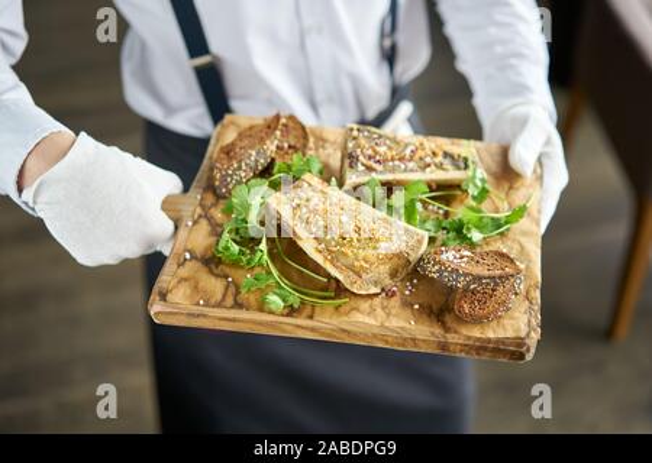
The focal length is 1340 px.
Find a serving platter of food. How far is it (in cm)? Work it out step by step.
Position in the image: (357, 242)
Endpoints: (165, 210), (539, 259)
Size in the image = √((539 − 165)² + (259 − 210)²) = 377 px
Real size ≈ 36.4 cm
Distance = focal length × real size ÷ size in the image = 1340 × 36.4 ÷ 377 = 129.4 cm
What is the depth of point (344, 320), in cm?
124.8
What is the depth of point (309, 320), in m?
1.24
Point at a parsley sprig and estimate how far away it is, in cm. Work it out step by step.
Position in the image: (255, 240)
Endpoints: (257, 178), (280, 313)
Size in the image = √((280 − 257)² + (313 − 178)²) = 137 px
Real size ≈ 13.2 cm
Distance = focal length × real size ÷ size in the image = 1340 × 13.2 ÷ 137 = 129.1 cm
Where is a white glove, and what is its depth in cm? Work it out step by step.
Position in the image: (105, 203)
Endpoints: (31, 185), (173, 223)
Size in the image = √((173 − 31)² + (223 − 185)²) = 147 px
Real size ≈ 14.1 cm
Distance = focal length × real size ÷ size in the image = 1340 × 14.1 ÷ 147 = 128.5 cm
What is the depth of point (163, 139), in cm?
158.2
